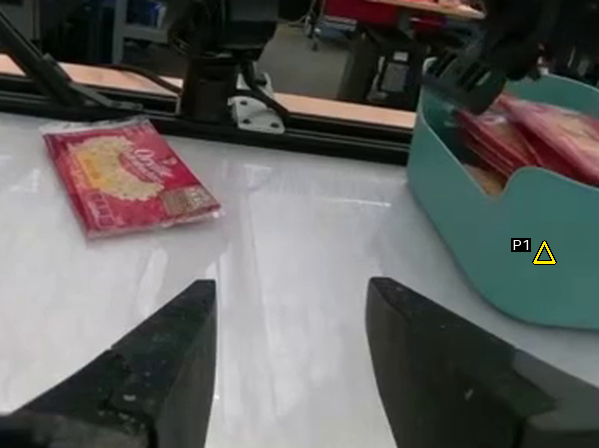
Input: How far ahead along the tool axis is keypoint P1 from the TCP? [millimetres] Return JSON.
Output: {"value_mm": 229}
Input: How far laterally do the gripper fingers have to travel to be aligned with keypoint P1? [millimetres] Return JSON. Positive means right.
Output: {"right_mm": 188}
